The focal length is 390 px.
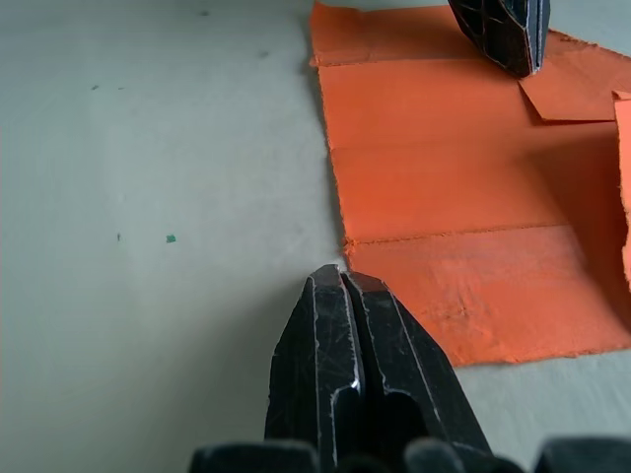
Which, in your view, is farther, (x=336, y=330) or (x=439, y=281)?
(x=439, y=281)

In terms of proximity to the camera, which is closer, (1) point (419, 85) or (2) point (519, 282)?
(2) point (519, 282)

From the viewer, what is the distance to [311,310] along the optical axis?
72 millimetres

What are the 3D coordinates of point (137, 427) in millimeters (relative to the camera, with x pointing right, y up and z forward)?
(-42, -46, 91)

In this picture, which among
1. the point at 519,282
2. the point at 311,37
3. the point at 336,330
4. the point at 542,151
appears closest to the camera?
the point at 336,330

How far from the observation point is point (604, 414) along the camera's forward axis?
90 mm

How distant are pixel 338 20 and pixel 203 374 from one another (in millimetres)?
154

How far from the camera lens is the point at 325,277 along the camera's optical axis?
0.08 m

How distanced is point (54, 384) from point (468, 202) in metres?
0.12

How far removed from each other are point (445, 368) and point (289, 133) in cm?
10.1

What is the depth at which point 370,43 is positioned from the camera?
0.530 feet

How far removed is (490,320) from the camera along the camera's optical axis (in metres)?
0.10

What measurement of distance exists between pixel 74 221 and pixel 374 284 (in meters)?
0.10

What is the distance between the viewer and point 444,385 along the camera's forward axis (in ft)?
0.20

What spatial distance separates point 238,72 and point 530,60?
0.369 ft

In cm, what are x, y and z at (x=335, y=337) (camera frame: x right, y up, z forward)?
(0.4, -1.8, 6.6)

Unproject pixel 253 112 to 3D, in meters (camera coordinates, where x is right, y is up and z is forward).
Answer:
(-0.023, 0.046, 0.146)

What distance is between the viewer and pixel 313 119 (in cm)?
14.5

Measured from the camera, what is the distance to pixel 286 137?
14.0 centimetres

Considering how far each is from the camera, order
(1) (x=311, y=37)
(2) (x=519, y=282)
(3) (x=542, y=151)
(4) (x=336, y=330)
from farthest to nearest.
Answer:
(1) (x=311, y=37), (3) (x=542, y=151), (2) (x=519, y=282), (4) (x=336, y=330)

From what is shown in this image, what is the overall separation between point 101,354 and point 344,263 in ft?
0.23

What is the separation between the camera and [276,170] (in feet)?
0.43

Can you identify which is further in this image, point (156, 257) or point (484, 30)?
point (484, 30)
